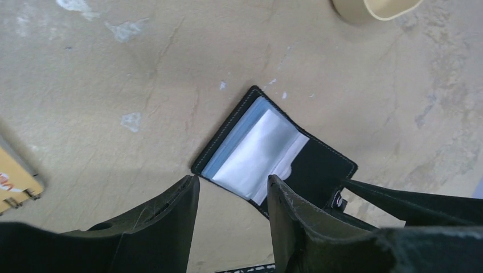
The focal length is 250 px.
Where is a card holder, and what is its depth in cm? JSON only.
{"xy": [258, 133], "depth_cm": 24.7}
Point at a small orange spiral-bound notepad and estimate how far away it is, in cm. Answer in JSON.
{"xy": [20, 187], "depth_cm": 17.4}
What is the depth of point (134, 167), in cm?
21.6
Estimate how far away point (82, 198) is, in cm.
20.6
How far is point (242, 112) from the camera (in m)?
0.24
